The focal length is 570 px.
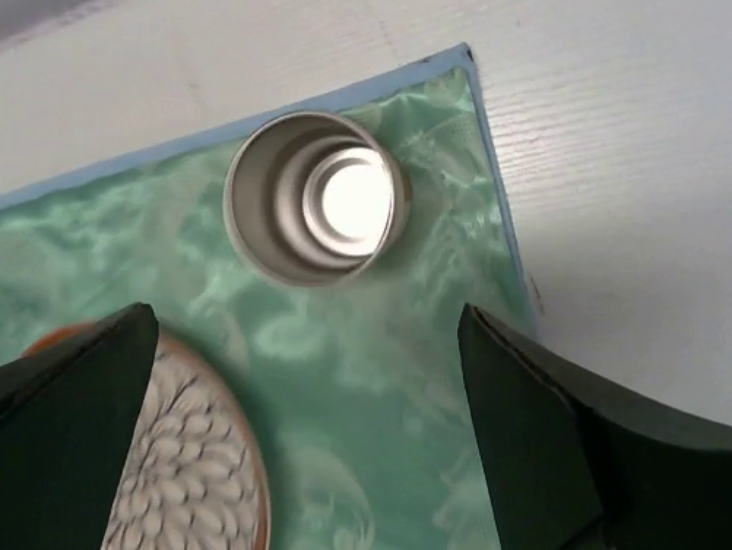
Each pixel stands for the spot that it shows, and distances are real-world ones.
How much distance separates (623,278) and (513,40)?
0.137 m

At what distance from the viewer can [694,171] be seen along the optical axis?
289 mm

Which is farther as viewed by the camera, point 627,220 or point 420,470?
point 420,470

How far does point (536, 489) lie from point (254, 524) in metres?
0.287

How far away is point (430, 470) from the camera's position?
0.331 metres

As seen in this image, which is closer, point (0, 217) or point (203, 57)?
point (203, 57)

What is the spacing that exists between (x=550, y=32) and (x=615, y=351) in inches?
6.66

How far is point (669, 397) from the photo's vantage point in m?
0.302

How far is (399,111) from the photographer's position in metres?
0.315

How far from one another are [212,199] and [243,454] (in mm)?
156

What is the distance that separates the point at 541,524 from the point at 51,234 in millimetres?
375

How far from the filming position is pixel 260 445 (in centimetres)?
35.2

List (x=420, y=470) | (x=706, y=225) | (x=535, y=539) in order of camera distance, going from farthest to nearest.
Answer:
1. (x=420, y=470)
2. (x=706, y=225)
3. (x=535, y=539)

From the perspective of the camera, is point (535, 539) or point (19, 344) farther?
point (19, 344)

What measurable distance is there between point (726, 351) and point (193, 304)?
293mm

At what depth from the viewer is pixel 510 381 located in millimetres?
113

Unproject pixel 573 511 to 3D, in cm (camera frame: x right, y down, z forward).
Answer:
(3.0, 3.4, 8.5)

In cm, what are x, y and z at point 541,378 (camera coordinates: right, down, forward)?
(2.9, 1.7, 9.8)

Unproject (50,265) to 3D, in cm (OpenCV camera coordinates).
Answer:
(-21.6, -0.6, 37.6)

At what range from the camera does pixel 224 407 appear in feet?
1.136

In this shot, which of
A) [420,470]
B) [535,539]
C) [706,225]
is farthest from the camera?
[420,470]

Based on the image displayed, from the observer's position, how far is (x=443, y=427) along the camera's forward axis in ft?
1.073

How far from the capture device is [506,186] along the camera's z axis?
12.21 inches
